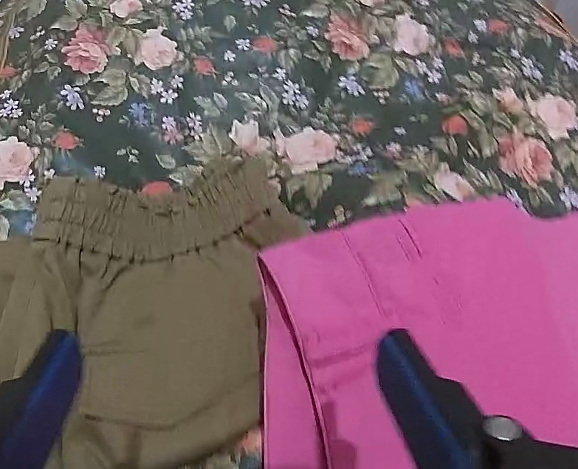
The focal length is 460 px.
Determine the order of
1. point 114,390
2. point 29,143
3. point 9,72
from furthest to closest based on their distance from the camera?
1. point 9,72
2. point 29,143
3. point 114,390

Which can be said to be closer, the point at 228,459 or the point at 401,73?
the point at 228,459

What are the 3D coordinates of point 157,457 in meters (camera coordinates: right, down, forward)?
(-0.069, 0.125, 0.224)

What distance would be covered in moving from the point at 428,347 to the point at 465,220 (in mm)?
82

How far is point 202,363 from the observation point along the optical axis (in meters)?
0.248

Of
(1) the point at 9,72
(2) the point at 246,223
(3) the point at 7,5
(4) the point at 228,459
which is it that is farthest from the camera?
(3) the point at 7,5

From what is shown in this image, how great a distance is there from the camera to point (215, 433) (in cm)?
21.6

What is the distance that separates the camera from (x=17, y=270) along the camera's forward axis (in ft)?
0.865

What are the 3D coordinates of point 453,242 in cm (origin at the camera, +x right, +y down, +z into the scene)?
(8.9, 0.5, 23.4)

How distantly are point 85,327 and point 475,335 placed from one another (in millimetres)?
229

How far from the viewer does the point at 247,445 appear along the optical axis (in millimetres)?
193

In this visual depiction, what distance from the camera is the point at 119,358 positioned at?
10.13 inches

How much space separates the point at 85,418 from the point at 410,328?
0.631 feet

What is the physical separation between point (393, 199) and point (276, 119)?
161mm

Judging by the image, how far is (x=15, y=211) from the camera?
0.291 meters

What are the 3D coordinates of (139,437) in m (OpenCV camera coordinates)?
(-0.082, 0.117, 0.231)

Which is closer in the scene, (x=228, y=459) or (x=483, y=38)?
(x=228, y=459)

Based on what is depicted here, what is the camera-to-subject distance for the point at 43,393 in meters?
0.080

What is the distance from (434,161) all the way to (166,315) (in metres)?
0.216

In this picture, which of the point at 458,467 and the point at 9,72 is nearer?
the point at 458,467

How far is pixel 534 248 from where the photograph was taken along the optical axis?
25.3cm

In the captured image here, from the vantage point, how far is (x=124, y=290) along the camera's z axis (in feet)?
0.923
